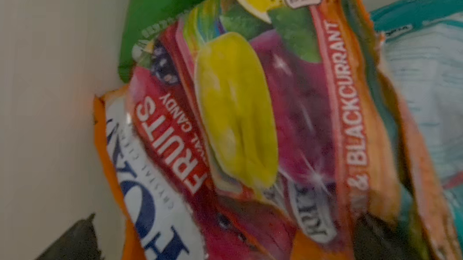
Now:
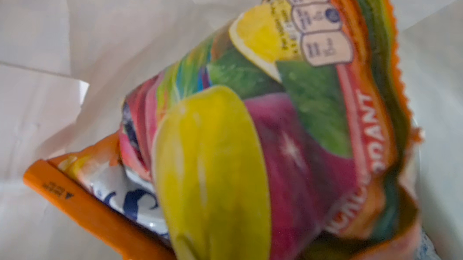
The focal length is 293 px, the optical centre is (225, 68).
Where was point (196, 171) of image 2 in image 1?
moved
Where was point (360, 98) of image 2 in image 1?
moved
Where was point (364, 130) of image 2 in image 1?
moved
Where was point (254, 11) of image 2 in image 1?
moved
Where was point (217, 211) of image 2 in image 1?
moved
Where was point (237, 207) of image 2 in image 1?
moved
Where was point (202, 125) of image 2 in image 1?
moved
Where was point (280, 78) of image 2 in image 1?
moved
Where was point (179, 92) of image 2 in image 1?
moved
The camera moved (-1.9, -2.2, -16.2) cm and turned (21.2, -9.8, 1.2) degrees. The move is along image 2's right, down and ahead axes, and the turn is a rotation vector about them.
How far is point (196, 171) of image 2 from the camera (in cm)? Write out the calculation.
Same point in image 1: it moved, so can't triangulate
Depth by eye: about 6.3 cm
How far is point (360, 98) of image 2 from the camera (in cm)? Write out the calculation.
Same point in image 1: it moved, so can't triangulate
Depth by eye: about 6.1 cm
